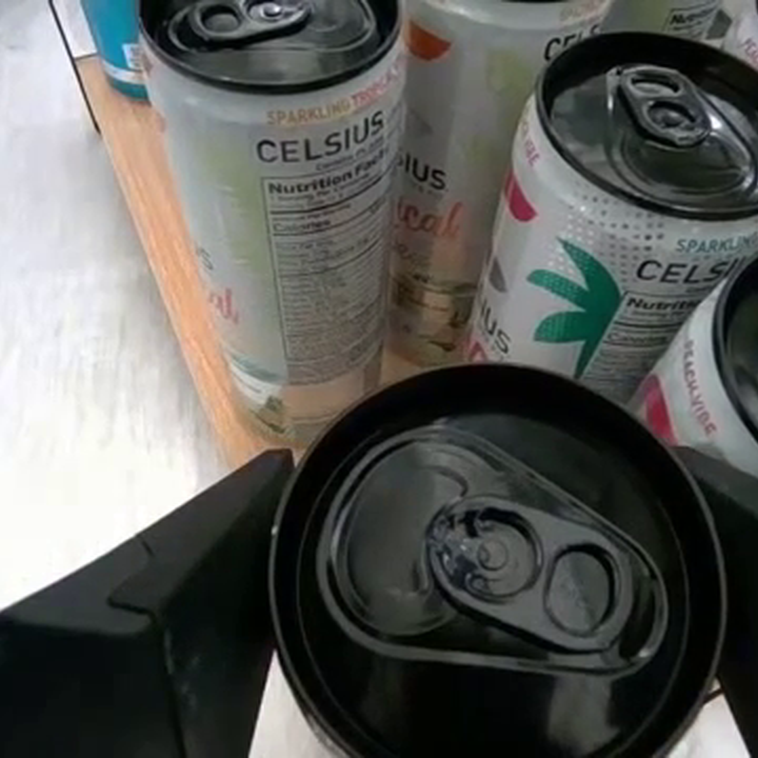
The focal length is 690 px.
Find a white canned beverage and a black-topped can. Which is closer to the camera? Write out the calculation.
White canned beverage: at (662, 140), depth ≈ 13.3 cm
Black-topped can: at (497, 577), depth ≈ 8.0 cm
Depths: 8.0 < 13.3
Closer: black-topped can
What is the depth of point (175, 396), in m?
0.316
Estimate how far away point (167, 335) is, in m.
0.333
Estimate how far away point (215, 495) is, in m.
0.087
